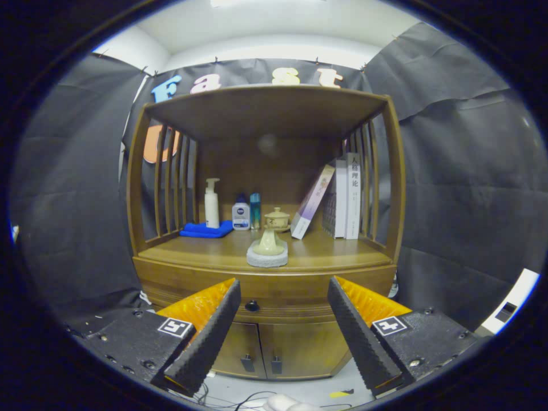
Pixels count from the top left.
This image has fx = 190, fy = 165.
Tell me how far into the scene the pump bottle at x=212, y=203 sits, measured from the camera. Use a full sentence. -> The image puts the pump bottle at x=212, y=203 at a depth of 58.7 cm.
What's the range from the camera to the folded blue cloth at x=206, y=230? Use a full sentence. -> The distance from the camera to the folded blue cloth at x=206, y=230 is 52.5 cm.
Are the camera and the small lidded pot at x=277, y=218 less than 40 cm apart? (yes/no) -> No.
